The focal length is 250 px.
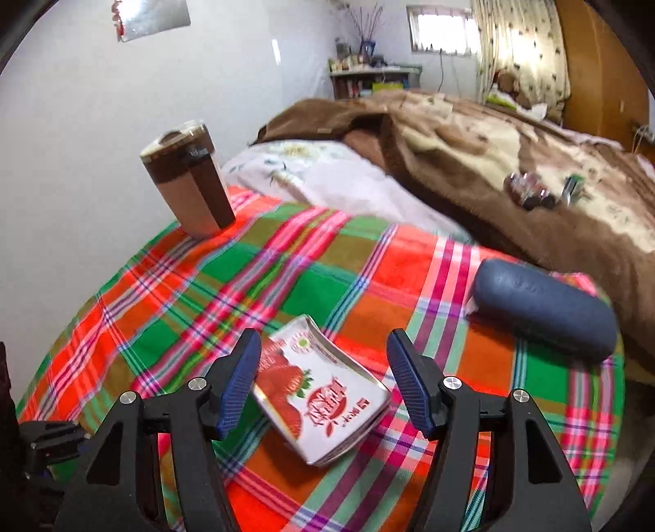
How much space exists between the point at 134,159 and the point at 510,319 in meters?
1.284

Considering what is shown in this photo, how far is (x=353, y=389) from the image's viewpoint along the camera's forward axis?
10.9 cm

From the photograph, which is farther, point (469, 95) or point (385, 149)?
point (469, 95)

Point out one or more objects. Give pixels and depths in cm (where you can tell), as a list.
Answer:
- plaid cloth (311, 287): 20.7 cm
- dark blue case (545, 311)
- bed (409, 197): 40.0 cm
- strawberry drink carton (324, 393): 11.0 cm
- brown blanket (512, 164): 44.7 cm
- lidded brown mug (188, 180): 23.1 cm

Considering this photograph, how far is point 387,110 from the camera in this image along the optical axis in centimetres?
57.4

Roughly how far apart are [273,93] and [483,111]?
1266 mm

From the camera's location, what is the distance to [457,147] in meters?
0.542

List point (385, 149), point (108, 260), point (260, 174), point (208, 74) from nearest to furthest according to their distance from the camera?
point (260, 174)
point (385, 149)
point (108, 260)
point (208, 74)

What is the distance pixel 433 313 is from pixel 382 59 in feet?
7.754

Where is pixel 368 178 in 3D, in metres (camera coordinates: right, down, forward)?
(0.094, -0.185, 0.472)

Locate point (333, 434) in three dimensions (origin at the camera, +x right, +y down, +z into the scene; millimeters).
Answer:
(6, 72, 94)

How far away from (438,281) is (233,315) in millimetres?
170

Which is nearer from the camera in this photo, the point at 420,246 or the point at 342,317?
the point at 342,317

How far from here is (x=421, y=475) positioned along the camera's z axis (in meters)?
0.095

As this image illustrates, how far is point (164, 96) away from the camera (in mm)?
786

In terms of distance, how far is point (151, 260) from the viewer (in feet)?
0.916

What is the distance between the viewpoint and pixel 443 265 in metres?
0.199

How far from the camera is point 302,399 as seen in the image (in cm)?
10.8
